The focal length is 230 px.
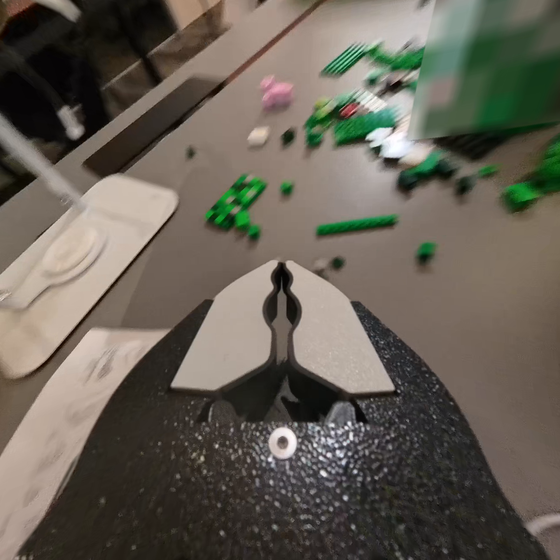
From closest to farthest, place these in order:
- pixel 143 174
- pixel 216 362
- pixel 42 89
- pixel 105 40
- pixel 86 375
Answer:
pixel 216 362 → pixel 86 375 → pixel 143 174 → pixel 42 89 → pixel 105 40

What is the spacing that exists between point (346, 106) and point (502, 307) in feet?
0.835

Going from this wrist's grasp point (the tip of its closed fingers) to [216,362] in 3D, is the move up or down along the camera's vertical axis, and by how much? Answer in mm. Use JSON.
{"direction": "down", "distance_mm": 34}

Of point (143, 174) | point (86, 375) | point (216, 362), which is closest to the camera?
point (216, 362)

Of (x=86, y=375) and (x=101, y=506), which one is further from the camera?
(x=86, y=375)

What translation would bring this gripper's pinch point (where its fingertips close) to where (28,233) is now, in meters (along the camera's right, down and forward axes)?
(-0.344, -0.054, 0.176)

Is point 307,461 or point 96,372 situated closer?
point 307,461

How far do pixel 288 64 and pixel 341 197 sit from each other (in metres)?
0.299

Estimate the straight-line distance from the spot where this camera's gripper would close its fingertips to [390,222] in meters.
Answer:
0.106

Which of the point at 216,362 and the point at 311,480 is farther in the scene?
the point at 216,362

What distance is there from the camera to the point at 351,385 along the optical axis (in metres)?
0.065

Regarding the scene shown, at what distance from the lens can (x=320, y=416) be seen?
0.142 meters

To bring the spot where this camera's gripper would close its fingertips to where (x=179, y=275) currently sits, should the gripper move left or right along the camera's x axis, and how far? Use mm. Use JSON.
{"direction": "left", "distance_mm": 95}

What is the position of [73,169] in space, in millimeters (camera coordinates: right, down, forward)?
(-333, -178, 378)

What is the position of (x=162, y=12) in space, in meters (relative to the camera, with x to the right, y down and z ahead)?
(-1.465, -3.345, 2.940)

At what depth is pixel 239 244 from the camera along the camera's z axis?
22.1 centimetres

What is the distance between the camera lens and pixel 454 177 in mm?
198

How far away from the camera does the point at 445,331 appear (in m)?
0.147

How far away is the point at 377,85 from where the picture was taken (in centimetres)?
28.4

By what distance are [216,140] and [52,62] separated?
1466 millimetres

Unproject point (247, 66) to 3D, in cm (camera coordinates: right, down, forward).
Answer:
(-5.5, -36.3, 40.0)

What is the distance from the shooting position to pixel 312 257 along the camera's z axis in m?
0.196

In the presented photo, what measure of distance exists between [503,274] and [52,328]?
1.221ft

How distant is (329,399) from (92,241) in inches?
11.99

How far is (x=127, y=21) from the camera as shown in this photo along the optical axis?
4.417ft

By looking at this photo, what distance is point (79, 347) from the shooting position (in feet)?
0.634

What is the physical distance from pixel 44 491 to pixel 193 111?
46.6cm
